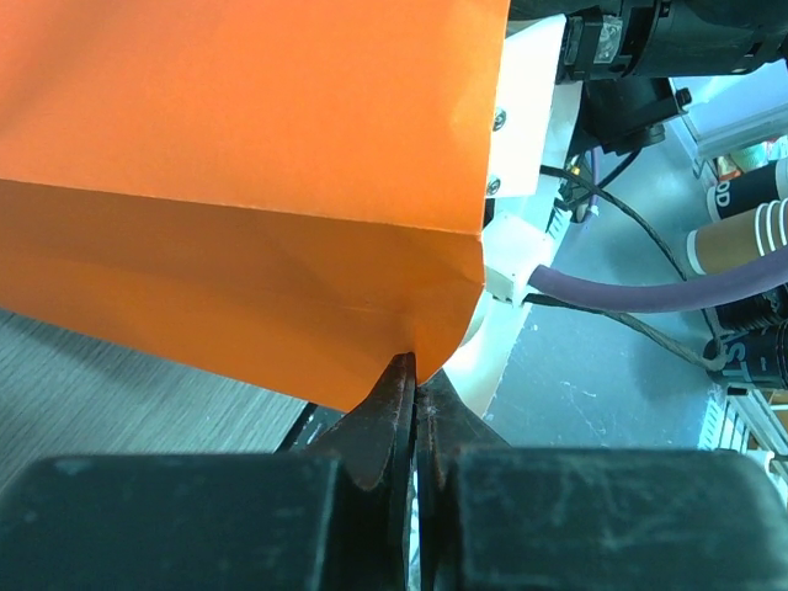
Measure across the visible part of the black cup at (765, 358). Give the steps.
Real span ≈ 7.3 cm
Edge pixels: (765, 328), (765, 388)
Span in the image = 388 - 328 = 60 px
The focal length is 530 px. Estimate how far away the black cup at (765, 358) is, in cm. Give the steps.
Depth = focal length × real span / span in the image = 530 × 7.3 / 60 = 64.5 cm
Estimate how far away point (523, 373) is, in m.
0.48
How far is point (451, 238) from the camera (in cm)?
9.9
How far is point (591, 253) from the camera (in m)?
0.58
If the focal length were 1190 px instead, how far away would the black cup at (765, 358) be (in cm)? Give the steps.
Depth = focal length × real span / span in the image = 1190 × 7.3 / 60 = 144.8 cm
